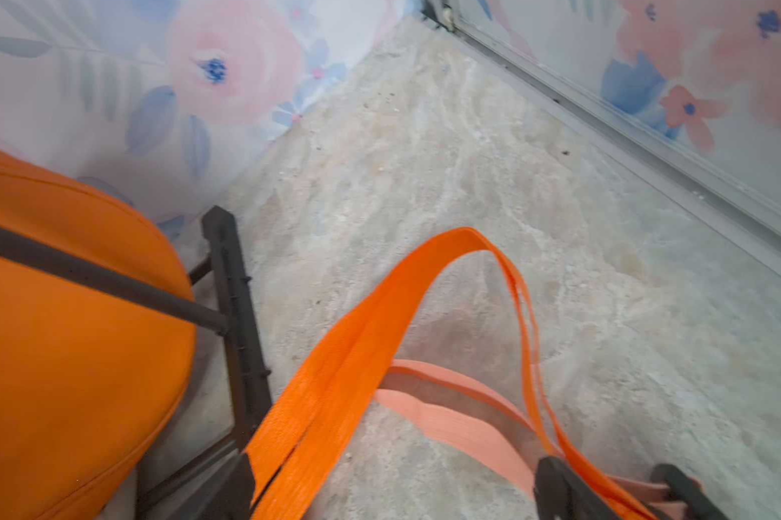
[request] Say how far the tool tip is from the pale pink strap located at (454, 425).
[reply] 118 millimetres.
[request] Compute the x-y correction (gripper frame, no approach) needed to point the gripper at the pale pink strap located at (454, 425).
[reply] Right by 32 millimetres, down by 75 millimetres.
